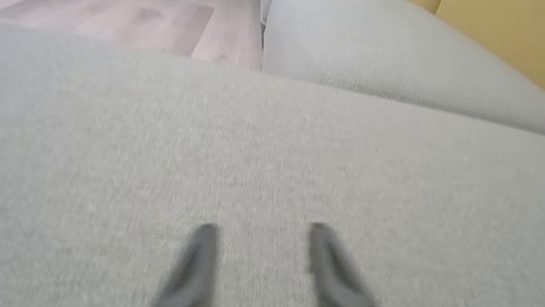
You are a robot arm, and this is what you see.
Q: If I'm looking through this camera, how far away is the spot at pixel (279, 42)?
A: 41.6 inches
Q: How far do you reckon the spot at pixel (279, 42) is from the spot at pixel (241, 104)?
A: 28.8 inches
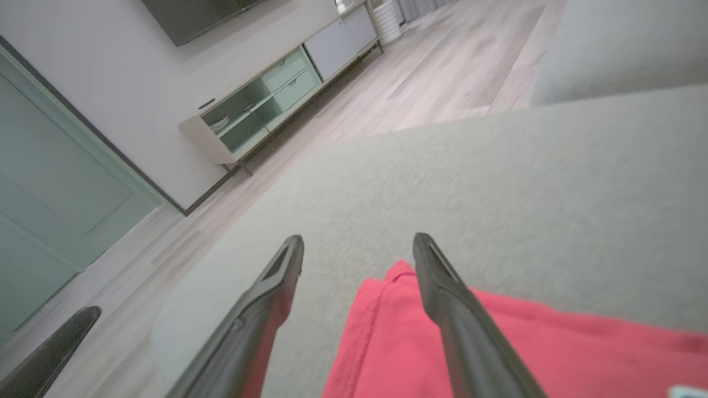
Q: If I'm looking through this camera, how far away is the spot at pixel (383, 220)?
A: 11.0 inches
Q: How far do you reckon the garment @ (398, 342) is from the spot at pixel (496, 213)?
A: 5.2 inches
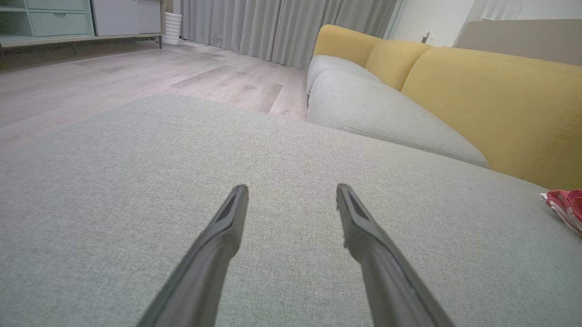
Q: If I'm looking through this camera, how far away is the spot at pixel (123, 217)?
A: 7.4 inches
Q: How far do you reckon the spot at pixel (427, 58) is from the spot at pixel (67, 262)?
A: 68.4 inches
